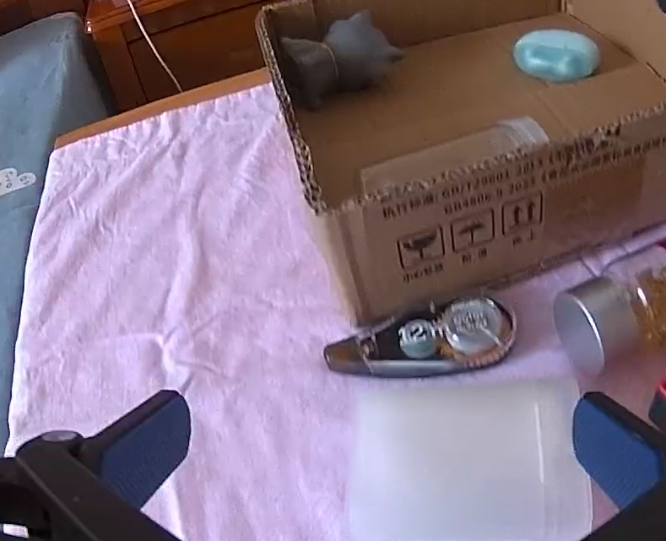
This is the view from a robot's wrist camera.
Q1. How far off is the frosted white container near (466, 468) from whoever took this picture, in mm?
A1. The camera is 200 mm from the frosted white container near (466, 468).

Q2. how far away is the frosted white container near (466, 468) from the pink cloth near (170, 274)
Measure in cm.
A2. approx 21.4 cm

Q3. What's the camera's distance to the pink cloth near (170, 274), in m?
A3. The depth is 0.352 m.

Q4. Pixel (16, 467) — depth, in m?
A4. Looks like 0.091 m.

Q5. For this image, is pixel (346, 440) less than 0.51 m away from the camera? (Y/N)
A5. Y

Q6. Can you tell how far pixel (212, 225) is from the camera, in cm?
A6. It's 37.5 cm away.

